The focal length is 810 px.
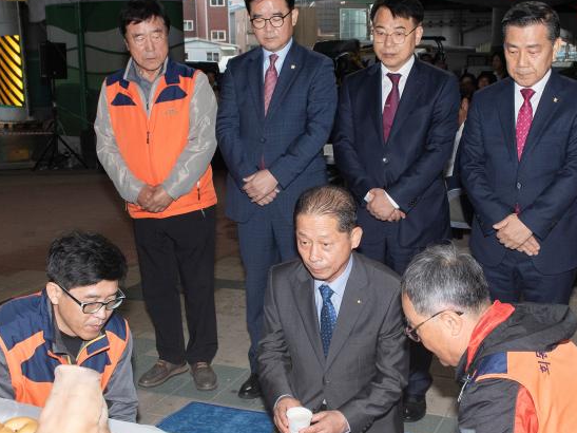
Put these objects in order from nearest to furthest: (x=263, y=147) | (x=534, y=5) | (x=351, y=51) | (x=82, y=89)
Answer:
(x=534, y=5)
(x=263, y=147)
(x=82, y=89)
(x=351, y=51)

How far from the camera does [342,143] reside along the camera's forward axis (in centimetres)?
412

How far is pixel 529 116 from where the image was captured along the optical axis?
11.8 ft

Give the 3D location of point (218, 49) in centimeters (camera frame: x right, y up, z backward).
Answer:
(-497, 1199, -5978)

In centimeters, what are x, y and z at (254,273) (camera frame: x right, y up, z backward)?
(-17, -29, -422)

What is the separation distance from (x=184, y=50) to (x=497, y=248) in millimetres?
12853

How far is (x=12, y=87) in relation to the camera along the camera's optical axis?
21531 mm

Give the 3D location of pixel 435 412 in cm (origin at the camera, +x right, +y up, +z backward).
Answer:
(75, -100, -409)

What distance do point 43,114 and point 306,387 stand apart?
815 inches

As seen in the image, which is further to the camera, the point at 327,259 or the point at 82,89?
the point at 82,89

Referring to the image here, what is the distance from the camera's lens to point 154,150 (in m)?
4.22

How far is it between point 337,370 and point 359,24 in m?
62.7

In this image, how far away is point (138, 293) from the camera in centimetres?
627

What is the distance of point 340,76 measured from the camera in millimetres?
16506

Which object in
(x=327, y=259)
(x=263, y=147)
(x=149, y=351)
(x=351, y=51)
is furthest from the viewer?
(x=351, y=51)

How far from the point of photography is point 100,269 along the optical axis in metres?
2.32

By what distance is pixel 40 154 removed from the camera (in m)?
15.3

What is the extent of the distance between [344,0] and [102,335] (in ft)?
139

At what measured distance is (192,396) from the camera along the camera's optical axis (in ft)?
14.3

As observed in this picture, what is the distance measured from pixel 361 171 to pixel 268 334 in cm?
136

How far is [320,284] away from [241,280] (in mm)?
3857

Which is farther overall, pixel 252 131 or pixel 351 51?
pixel 351 51

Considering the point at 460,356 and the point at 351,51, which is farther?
the point at 351,51
